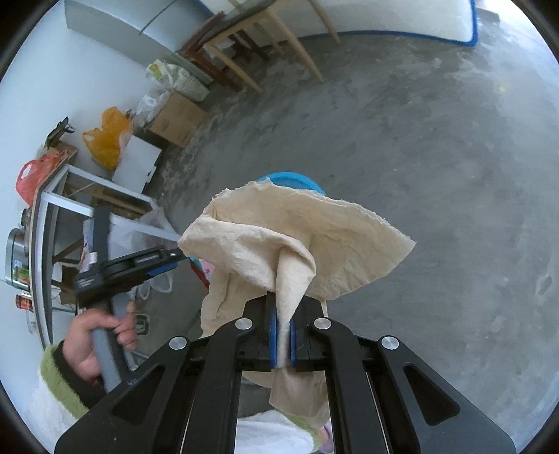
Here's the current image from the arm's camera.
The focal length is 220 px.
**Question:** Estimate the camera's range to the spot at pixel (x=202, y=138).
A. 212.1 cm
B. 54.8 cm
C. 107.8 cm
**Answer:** C.

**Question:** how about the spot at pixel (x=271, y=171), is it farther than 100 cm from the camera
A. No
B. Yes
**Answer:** A.

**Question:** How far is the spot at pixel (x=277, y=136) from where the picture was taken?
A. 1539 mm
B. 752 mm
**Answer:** B.

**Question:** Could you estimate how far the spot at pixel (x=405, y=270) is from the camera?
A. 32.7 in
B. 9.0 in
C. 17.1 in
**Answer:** C.

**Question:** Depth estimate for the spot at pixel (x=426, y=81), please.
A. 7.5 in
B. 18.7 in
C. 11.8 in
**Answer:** B.

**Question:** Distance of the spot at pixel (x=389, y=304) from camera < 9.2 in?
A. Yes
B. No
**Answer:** B.

